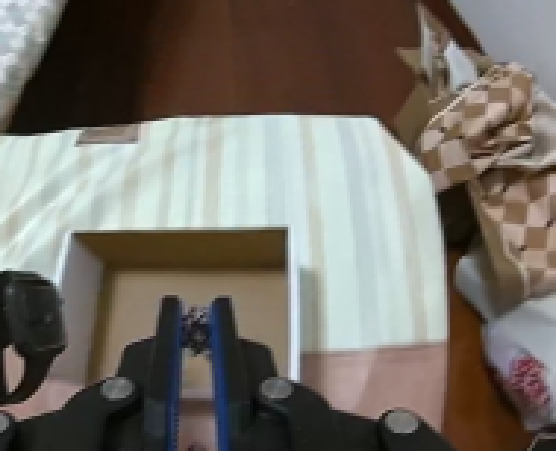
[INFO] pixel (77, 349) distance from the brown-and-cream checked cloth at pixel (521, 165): 71 centimetres
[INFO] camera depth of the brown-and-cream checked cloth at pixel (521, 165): 62 centimetres
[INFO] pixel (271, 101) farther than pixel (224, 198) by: 66 centimetres
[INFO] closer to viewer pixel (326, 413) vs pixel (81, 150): Pixel (326, 413)
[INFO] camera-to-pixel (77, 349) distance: 30 centimetres
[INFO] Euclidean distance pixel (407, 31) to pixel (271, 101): 55 centimetres
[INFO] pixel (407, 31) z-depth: 116 centimetres
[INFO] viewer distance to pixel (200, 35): 117 centimetres
